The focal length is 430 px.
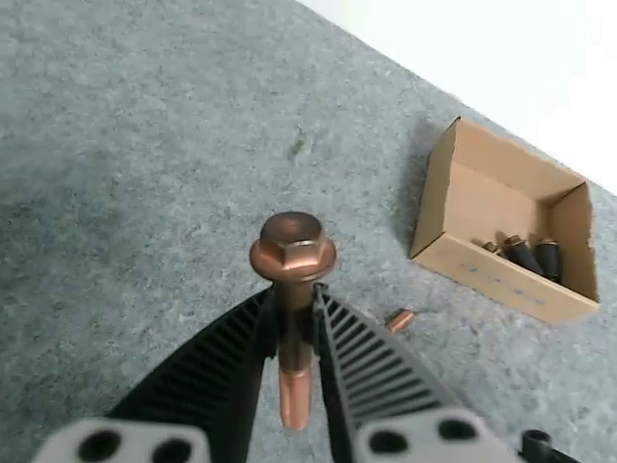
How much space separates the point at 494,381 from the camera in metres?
0.34

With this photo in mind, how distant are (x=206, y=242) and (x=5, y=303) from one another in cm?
13.1

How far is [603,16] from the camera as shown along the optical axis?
0.41 m

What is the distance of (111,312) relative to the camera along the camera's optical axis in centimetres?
28.7

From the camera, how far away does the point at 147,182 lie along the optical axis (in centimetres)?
33.8

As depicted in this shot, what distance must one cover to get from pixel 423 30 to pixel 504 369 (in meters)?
0.37

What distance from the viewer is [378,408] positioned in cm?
8.2

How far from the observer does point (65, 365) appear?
0.872 ft

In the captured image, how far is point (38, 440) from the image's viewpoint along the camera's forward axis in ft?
0.80

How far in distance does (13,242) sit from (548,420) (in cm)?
41.0

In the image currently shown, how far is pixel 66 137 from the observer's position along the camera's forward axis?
1.105 ft

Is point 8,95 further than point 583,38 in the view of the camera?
No

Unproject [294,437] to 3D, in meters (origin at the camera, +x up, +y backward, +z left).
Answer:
(-0.133, -0.283, 0.009)

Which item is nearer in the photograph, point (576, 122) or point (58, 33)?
point (58, 33)

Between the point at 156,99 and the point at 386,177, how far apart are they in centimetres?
21.7

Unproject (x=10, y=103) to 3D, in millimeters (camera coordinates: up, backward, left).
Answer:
(100, -336, 232)

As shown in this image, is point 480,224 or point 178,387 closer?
point 178,387

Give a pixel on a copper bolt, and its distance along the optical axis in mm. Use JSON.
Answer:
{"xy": [292, 254], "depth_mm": 107}
